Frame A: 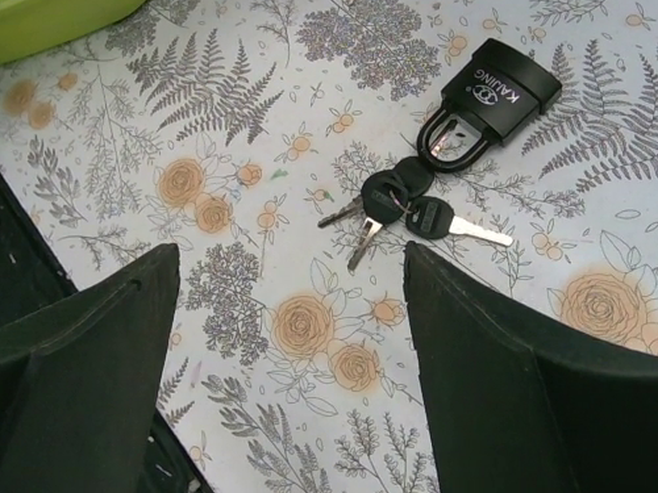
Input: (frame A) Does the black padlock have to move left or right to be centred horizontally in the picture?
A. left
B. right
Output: A
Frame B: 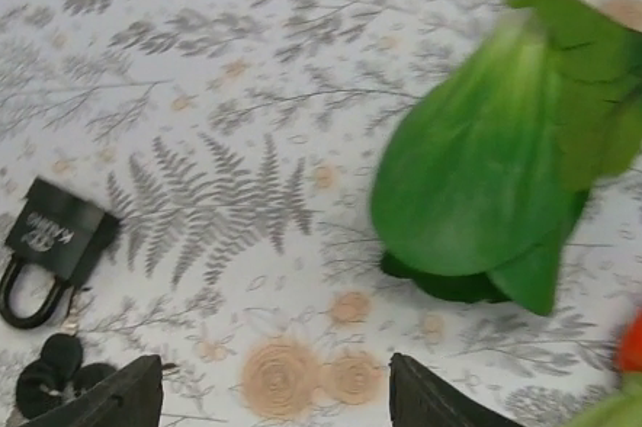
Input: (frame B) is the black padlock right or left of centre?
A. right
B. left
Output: B
